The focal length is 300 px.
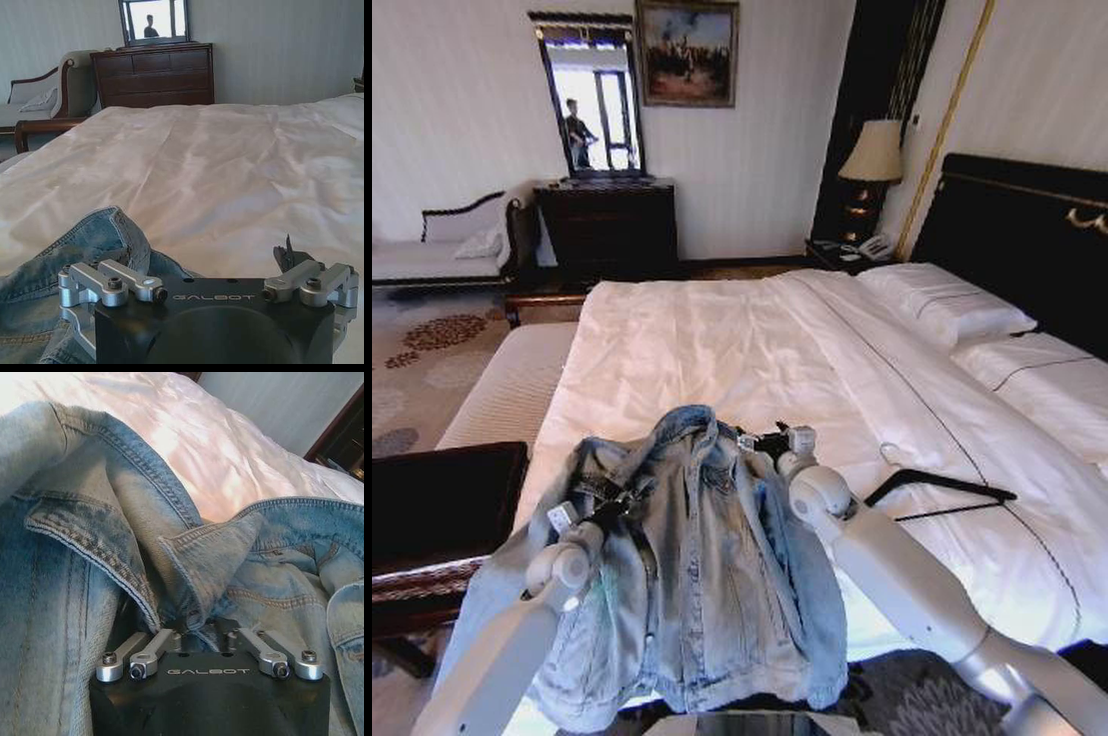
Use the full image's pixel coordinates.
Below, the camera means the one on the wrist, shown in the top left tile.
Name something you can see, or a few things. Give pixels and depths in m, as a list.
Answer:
- jacket (49, 266): 0.407 m

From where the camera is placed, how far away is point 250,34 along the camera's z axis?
3.059 meters

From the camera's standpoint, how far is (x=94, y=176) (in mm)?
774

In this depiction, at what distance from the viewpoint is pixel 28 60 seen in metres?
3.385

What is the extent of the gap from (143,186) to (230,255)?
28.9 centimetres

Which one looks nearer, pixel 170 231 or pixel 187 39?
pixel 170 231

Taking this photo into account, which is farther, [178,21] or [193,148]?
[178,21]

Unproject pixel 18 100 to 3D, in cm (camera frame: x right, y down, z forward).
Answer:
(-189.7, -94.4, 345.4)

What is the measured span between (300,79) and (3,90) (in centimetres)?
343.8

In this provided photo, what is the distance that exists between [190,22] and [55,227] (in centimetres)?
306.8

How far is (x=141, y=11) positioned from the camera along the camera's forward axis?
3.044 m

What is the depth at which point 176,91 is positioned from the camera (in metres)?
2.896

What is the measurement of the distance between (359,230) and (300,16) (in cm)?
313.9

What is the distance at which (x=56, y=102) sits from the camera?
283.8cm

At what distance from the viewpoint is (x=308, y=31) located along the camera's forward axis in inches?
117.69

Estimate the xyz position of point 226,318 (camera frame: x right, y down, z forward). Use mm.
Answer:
(16, 49, 105)

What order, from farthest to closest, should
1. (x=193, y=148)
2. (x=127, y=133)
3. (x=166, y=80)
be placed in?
(x=166, y=80) → (x=127, y=133) → (x=193, y=148)

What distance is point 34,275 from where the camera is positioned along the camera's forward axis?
403 millimetres
